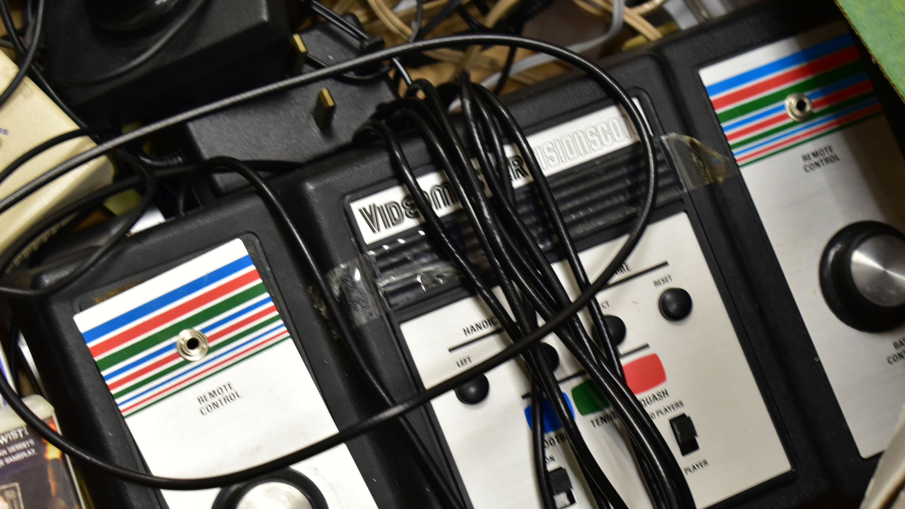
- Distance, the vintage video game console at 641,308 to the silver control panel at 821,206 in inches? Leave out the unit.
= 2.6
